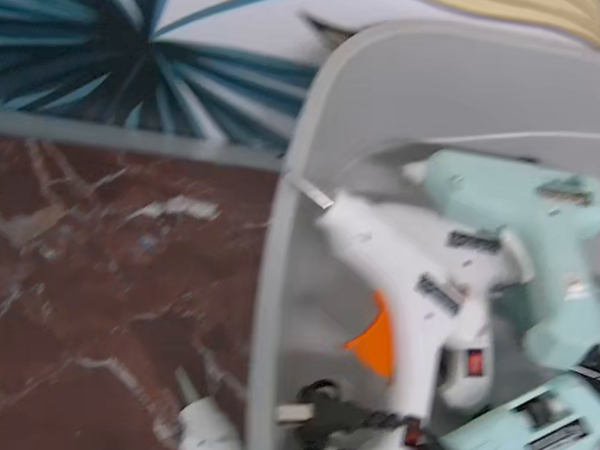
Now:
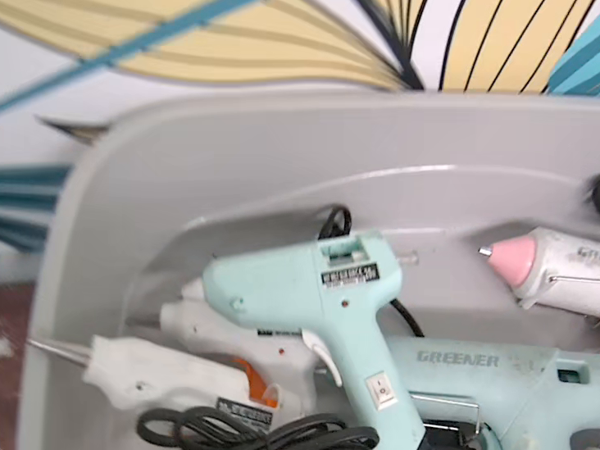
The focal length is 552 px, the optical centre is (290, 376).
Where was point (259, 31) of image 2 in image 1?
out of view
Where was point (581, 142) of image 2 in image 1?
out of view
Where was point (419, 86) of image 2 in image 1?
out of view
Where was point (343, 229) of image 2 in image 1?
hidden
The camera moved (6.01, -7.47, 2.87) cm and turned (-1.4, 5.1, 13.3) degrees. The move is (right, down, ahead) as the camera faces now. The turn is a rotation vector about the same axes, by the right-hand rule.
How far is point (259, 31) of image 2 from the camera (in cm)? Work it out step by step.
Match in image 1: out of view, so can't triangulate
Depth ~ 26.7 cm
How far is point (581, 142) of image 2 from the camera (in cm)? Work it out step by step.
Match in image 1: out of view, so can't triangulate
Depth ~ 33.5 cm
